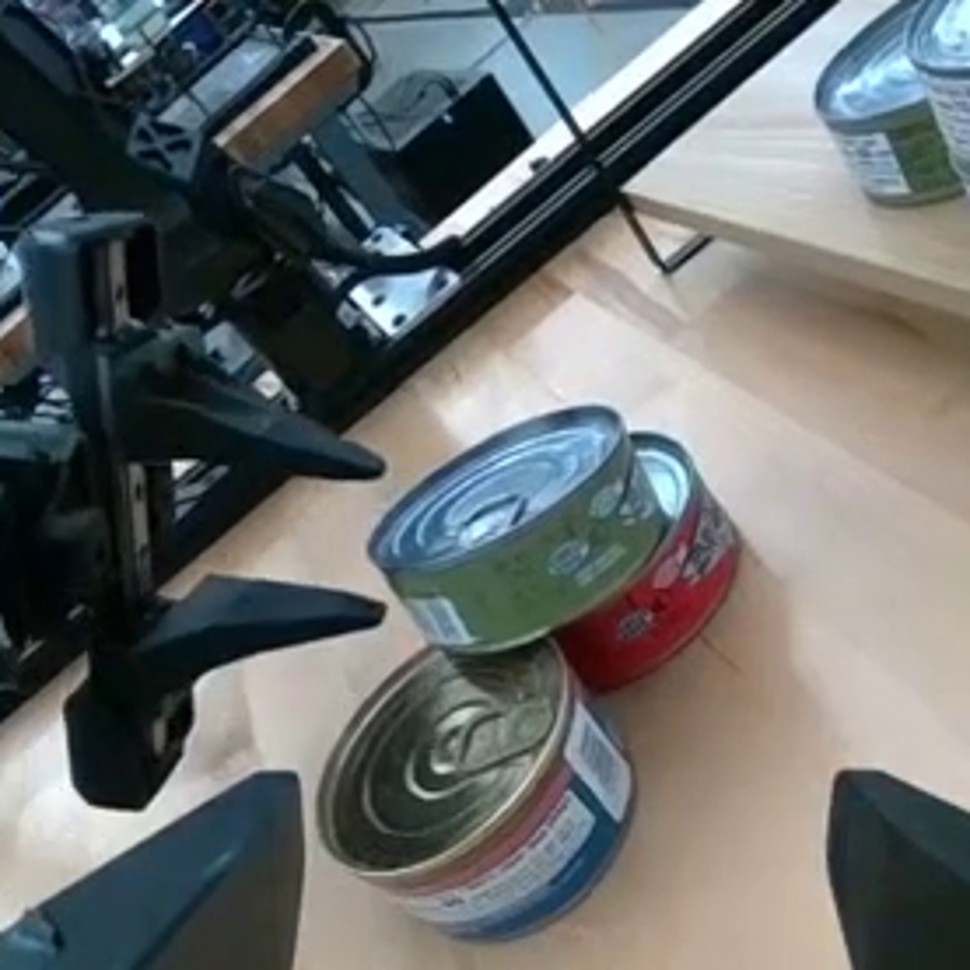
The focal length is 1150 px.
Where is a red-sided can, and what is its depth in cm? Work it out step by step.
Pixel: (632, 635)
Endpoints: (615, 686), (697, 474)
Size in pixels = √((697 − 615)² + (686 − 474)²) = 227 px
True size ≈ 6.9 cm
Distance = focal length × true size / size in pixels = 1150 × 6.9 / 227 = 35.0 cm
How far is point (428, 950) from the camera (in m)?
0.330
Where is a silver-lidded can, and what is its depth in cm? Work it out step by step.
Pixel: (474, 796)
Endpoints: (404, 903), (565, 669)
Size in pixels = √((565 − 404)² + (903 − 669)²) = 284 px
True size ≈ 7.5 cm
Distance = focal length × true size / size in pixels = 1150 × 7.5 / 284 = 30.4 cm
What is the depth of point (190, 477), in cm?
67.6
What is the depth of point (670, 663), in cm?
35.2
